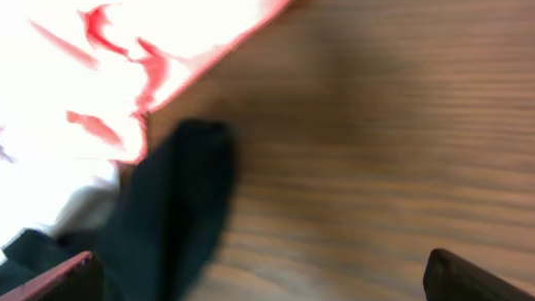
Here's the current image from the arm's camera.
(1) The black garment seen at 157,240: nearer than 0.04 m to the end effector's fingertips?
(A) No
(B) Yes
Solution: (A)
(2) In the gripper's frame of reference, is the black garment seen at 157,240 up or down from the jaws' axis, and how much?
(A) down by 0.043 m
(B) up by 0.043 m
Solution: (A)
